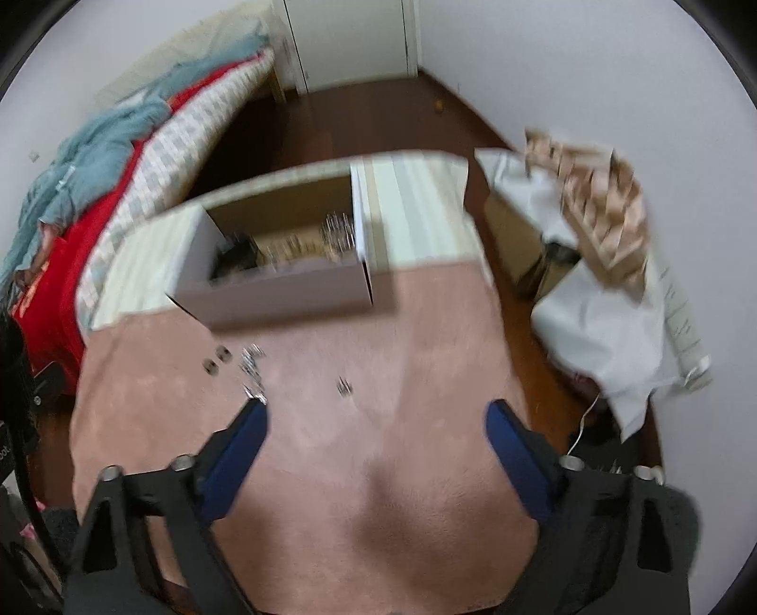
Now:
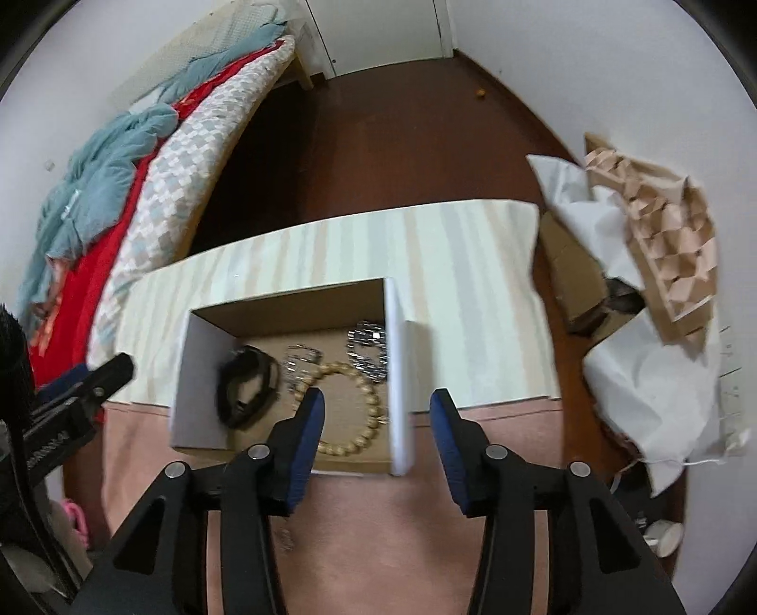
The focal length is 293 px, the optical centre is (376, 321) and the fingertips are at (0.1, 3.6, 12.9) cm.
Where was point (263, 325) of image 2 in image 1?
[256, 224]
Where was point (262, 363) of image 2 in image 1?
[252, 249]
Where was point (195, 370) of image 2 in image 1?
[197, 256]
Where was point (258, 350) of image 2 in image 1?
[250, 239]
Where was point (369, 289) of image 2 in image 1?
[340, 186]
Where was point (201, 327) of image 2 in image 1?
[208, 226]
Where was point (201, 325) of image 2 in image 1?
[209, 224]
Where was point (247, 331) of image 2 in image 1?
[241, 232]
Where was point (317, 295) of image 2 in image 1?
[301, 191]
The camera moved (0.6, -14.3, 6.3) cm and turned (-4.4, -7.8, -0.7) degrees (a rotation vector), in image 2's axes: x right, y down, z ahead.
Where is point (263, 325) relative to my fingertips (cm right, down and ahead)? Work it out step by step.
Match in image 1: (256, 224)
Lens distortion: too large to triangulate
Depth ≈ 24.7 cm
Right of the camera ≈ -10.1 cm
Down from the camera ≈ 0.4 cm
From the fingertips = (right, down, depth) - fingertips = (-10.1, 0.4, 24.7) - (0.1, 3.6, 12.9) = (-10.2, -3.2, 11.8) cm
Between the fingers? no
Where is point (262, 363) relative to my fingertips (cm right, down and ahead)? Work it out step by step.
Match in image 1: (252, 249)
Lens distortion: too large to triangulate
Depth ≈ 23.5 cm
Right of the camera ≈ -9.7 cm
Down from the camera ≈ 3.6 cm
From the fingertips = (right, down, depth) - fingertips = (-9.7, 3.6, 23.5) - (0.1, 3.6, 12.9) = (-9.8, 0.0, 10.6) cm
Between the fingers? no
